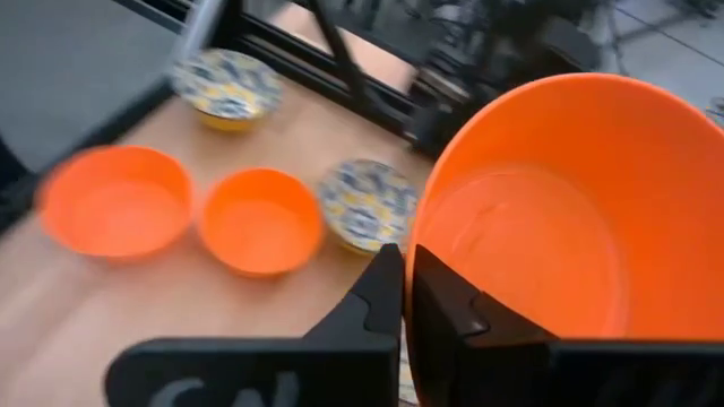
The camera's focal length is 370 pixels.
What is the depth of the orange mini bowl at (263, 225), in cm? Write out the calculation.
Real size ≈ 12.1 cm
Opposite edges: (213, 188), (311, 256)
Size in the image = √((311 - 213)² + (256 - 188)²) = 119 px
Distance from the camera = focal length · real size / size in the image = 370 · 12.1 / 119 = 37.6 cm
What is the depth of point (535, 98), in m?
0.118
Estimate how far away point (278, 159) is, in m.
0.471
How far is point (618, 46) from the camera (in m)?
2.987
